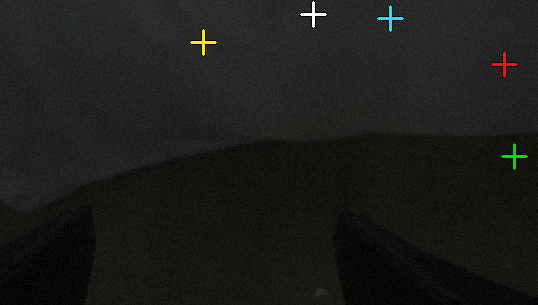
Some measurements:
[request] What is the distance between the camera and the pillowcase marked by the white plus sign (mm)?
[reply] 257 mm
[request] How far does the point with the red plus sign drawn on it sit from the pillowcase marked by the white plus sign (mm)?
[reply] 99 mm
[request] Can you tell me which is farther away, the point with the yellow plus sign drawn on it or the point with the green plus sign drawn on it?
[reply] The point with the green plus sign drawn on it
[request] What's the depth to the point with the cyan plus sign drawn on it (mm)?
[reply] 250 mm
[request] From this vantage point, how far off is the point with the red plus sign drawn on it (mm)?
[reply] 251 mm
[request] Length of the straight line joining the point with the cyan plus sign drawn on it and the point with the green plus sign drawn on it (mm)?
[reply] 181 mm
